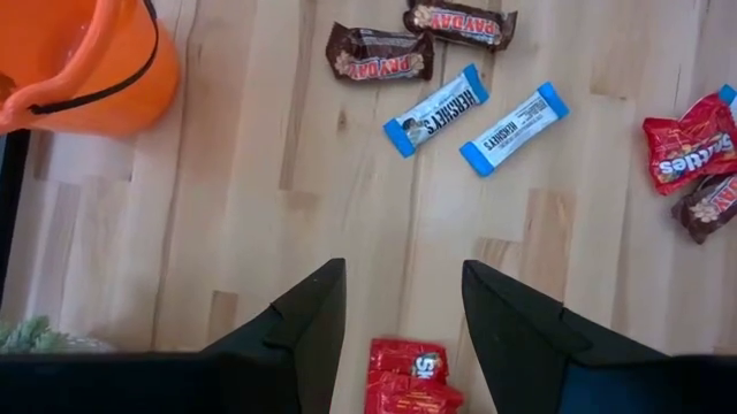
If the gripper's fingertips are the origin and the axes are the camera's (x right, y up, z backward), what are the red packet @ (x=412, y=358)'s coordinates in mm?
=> (25, -107, -208)
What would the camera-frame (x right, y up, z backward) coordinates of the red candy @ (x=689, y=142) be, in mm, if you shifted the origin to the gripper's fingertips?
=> (257, 77, -200)
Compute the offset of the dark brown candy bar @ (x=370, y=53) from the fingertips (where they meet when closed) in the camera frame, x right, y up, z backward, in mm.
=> (-11, 153, -206)
